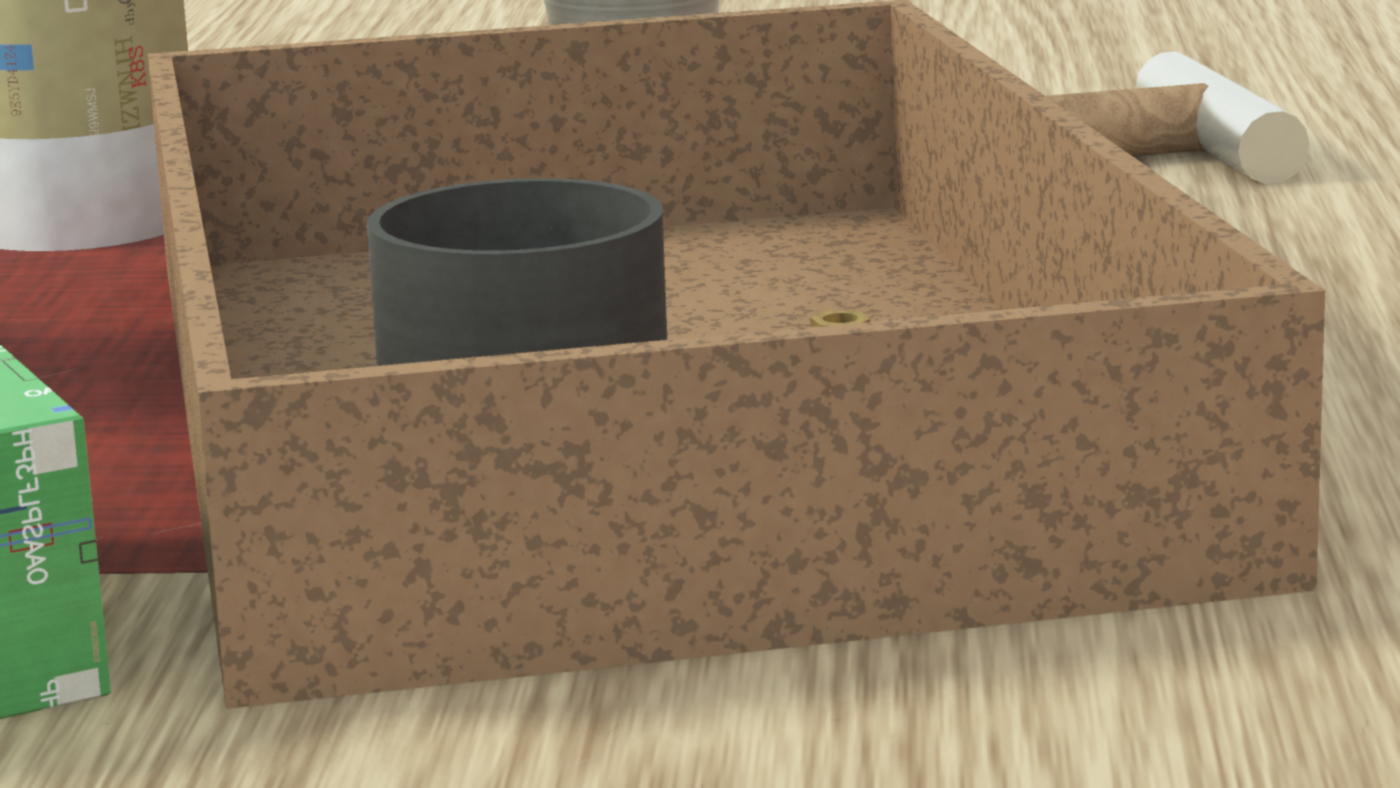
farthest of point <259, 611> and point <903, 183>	Point <903, 183>.
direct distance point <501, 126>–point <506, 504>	38 centimeters.
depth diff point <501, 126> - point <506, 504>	36 centimeters.
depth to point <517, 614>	71 centimeters.
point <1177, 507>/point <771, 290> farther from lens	Point <771, 290>.
